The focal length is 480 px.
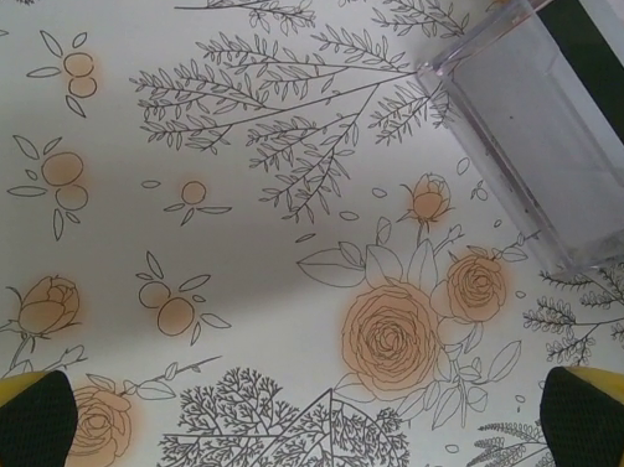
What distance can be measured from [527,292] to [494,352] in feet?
0.095

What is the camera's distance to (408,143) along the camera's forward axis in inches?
7.58

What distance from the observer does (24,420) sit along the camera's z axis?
79mm

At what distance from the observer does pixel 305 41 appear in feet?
0.608

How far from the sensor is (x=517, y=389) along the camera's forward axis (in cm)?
19.3

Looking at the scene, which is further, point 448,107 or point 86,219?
point 448,107

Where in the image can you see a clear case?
(524, 102)

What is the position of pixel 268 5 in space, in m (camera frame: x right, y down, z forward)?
(-0.017, -0.088, 0.183)

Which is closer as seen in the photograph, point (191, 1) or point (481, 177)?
point (191, 1)

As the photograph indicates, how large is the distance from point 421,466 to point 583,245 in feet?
0.340

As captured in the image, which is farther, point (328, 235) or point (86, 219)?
point (328, 235)

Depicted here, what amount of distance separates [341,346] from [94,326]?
0.084 meters

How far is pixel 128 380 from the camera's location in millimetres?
154

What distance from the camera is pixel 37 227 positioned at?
15.1cm

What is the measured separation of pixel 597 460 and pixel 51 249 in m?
0.151

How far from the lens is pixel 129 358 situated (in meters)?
0.155

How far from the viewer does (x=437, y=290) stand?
188 mm

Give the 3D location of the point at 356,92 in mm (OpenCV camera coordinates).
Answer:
(17, -56, 189)
